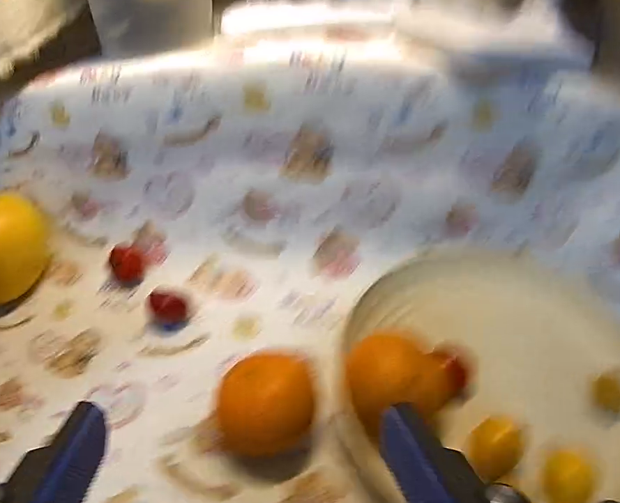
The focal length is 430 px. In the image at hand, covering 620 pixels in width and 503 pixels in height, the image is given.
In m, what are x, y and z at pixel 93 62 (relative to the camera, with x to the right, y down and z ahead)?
(-0.143, -0.135, 0.247)

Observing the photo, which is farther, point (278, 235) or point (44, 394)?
point (278, 235)

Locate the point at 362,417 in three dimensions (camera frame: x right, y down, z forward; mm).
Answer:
(24, 71, 175)

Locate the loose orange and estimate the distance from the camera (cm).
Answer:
[266, 405], 16.9 cm

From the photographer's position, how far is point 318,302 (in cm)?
27.4

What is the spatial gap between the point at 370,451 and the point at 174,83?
0.728 feet

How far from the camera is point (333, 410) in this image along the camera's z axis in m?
0.209

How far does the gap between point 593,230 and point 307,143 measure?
206 mm

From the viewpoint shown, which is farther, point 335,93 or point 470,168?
point 470,168

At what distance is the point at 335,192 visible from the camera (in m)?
0.269

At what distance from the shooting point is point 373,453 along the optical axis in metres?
0.172

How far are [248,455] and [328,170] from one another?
0.170 metres

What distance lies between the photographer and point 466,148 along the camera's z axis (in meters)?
0.243

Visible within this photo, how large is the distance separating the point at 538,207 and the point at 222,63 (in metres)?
0.219

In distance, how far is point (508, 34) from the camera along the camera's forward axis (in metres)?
0.209

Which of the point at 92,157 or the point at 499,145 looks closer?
the point at 499,145

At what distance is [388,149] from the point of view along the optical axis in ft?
0.817

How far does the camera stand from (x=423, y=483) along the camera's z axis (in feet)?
0.273

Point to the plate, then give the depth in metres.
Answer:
(587, 304), 0.240 metres
